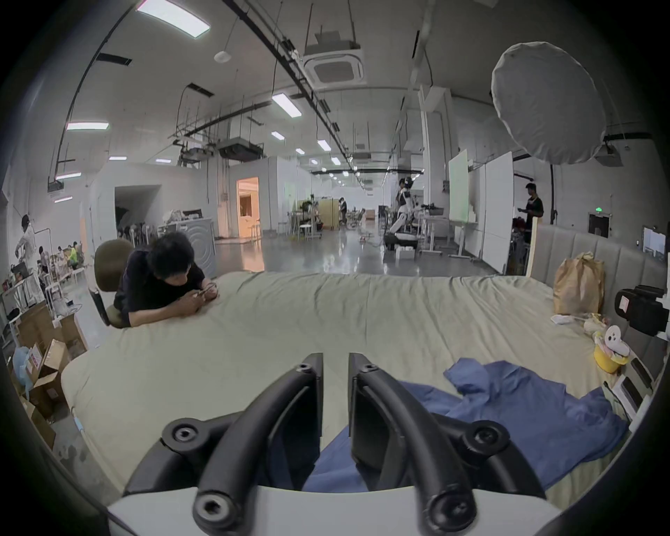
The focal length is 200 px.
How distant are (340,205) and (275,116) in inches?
157.64

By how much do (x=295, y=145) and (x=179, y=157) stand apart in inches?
173.87

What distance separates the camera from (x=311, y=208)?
20.197 feet

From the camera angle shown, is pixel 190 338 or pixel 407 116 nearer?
pixel 190 338

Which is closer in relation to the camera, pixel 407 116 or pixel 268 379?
pixel 268 379

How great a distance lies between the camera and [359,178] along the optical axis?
6687mm

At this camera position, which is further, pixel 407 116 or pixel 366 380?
pixel 407 116

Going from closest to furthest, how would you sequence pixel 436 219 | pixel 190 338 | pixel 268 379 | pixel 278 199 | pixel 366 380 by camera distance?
pixel 366 380 < pixel 268 379 < pixel 190 338 < pixel 436 219 < pixel 278 199

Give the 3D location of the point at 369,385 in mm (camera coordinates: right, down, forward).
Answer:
(14, 48, 73)

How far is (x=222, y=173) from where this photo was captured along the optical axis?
239.95 inches

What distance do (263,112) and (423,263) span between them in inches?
263.70

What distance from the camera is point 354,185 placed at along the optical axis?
276.81 inches

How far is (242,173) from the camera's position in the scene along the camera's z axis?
250.94 inches

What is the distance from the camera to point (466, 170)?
2945 mm

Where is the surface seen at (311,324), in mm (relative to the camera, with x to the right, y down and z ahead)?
(-74, 168, 590)

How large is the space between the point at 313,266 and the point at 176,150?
667.8 centimetres

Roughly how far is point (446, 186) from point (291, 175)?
17.890 ft

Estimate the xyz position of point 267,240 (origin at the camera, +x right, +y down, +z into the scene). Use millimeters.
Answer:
(-2084, -875, 5891)

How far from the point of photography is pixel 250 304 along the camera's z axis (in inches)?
28.43

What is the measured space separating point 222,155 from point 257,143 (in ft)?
4.43

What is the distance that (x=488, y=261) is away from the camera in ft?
8.81

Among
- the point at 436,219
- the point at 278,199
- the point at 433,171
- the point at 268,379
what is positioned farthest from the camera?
the point at 278,199

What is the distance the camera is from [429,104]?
3.18 metres
